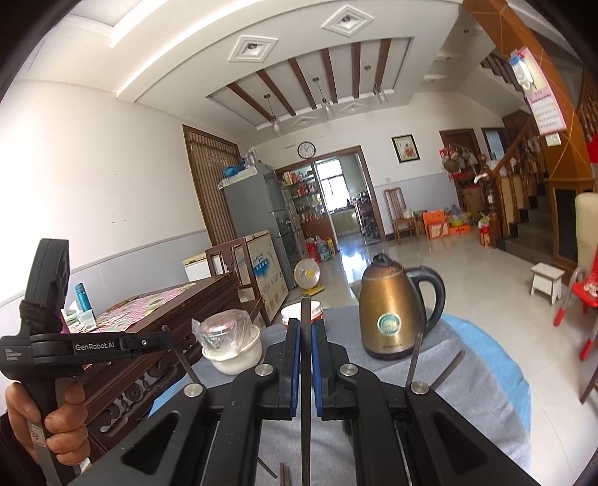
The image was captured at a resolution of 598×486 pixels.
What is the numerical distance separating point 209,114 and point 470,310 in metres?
3.74

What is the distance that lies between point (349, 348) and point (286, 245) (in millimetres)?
2673

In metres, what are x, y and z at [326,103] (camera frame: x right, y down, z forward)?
(0.338, -2.211, 2.610)

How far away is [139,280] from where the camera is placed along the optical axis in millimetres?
1497

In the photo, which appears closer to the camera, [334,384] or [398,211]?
[334,384]

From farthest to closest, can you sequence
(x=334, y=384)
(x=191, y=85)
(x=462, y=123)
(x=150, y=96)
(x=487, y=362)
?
(x=462, y=123) > (x=191, y=85) > (x=150, y=96) > (x=487, y=362) > (x=334, y=384)

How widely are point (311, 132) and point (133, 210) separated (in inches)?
151.91

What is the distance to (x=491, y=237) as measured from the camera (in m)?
2.30

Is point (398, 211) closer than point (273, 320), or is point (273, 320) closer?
point (273, 320)

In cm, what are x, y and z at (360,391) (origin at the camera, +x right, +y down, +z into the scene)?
(1.9, 4.3, 6.7)

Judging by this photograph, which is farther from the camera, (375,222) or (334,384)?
(375,222)

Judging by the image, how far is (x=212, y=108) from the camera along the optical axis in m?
2.40

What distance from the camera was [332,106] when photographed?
3.41 meters

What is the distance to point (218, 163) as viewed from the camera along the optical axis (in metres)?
3.09

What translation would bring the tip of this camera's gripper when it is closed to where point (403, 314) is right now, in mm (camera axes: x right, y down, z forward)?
(213, 70, 315)

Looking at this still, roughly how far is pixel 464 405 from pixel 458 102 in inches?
229.38

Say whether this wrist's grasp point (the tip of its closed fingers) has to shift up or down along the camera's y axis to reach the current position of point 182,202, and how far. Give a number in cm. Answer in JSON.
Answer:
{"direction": "up", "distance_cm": 70.6}

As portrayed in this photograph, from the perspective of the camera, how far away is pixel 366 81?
271.0cm

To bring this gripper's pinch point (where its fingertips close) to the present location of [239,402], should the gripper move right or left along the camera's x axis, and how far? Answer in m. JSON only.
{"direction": "left", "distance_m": 0.021}

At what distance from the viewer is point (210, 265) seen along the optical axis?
177.7 centimetres

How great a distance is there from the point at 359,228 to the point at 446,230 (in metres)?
1.97

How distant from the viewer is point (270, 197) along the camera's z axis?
2984 mm

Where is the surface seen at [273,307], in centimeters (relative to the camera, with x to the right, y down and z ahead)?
(-30.4, 46.2, 237.4)

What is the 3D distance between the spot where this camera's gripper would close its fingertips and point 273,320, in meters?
2.29

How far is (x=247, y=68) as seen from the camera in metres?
1.79

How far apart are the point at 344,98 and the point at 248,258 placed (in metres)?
3.46

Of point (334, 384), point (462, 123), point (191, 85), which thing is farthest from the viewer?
point (462, 123)
